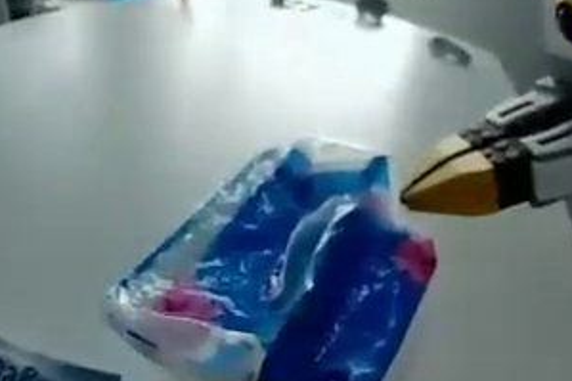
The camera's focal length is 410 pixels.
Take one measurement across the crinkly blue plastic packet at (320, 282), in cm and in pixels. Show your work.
True size ~ 10.3 cm
Edge pixels: (186, 221), (410, 324)
Size in the image = sqrt((410 - 186)**2 + (324 - 221)**2) = 247 px
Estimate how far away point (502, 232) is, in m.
0.316
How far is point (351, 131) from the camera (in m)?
0.441
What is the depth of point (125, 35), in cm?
70.1
